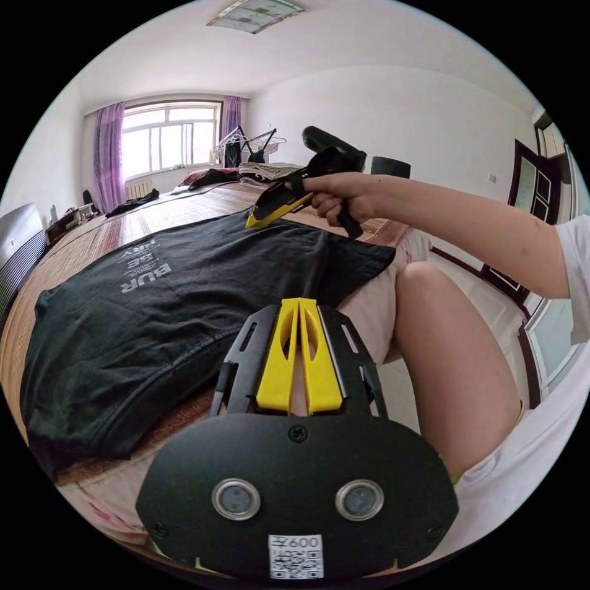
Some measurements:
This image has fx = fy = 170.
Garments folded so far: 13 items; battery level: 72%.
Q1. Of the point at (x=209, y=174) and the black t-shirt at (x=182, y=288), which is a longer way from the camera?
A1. point at (x=209, y=174)

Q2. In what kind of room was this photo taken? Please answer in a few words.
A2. A bedroom

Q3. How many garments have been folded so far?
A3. So far, 13 items have been folded.

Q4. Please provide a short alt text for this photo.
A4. A person uses a black and yellow hand-held gripper near a dark garment spread out on a bed.

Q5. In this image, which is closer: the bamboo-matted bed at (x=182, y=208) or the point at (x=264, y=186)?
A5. bamboo-matted bed at (x=182, y=208)

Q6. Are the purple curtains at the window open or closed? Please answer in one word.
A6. Open

